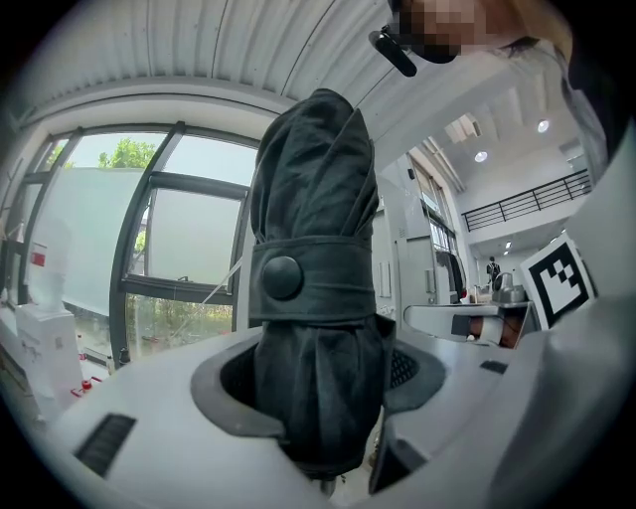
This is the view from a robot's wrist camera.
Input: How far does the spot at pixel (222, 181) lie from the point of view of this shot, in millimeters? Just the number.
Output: 1047
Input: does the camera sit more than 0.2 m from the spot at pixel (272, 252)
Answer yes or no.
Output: No
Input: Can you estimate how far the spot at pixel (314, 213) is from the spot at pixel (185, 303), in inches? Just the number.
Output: 47.1
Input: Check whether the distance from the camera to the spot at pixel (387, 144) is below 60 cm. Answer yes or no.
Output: No
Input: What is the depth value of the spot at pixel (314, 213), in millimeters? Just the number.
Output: 80
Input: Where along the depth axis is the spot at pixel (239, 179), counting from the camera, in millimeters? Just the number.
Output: 1188
